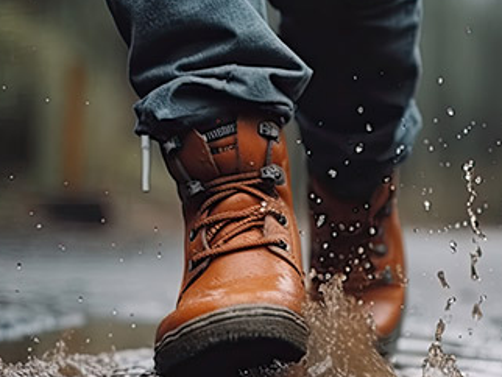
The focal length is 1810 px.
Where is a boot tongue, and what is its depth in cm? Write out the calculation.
Location: (236, 147)
Opposite edges: (203, 136), (264, 158)
Size in pixels = sqrt((264 - 203)**2 + (158 - 136)**2) = 65 px
Real size ~ 4.9 cm
Distance from the camera = focal length * real size / size in pixels = 1810 * 4.9 / 65 = 136.4 cm
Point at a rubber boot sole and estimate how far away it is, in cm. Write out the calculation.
Location: (229, 346)
Opposite edges: (155, 365), (306, 326)
Size in pixels = sqrt((306 - 155)**2 + (365 - 326)**2) = 156 px
Real size ~ 11.1 cm
Distance from the camera = focal length * real size / size in pixels = 1810 * 11.1 / 156 = 128.8 cm
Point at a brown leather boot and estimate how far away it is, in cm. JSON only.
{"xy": [233, 257], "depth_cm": 135.3}
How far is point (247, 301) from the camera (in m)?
1.285
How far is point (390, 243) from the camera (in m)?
1.780
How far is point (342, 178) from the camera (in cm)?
171.4
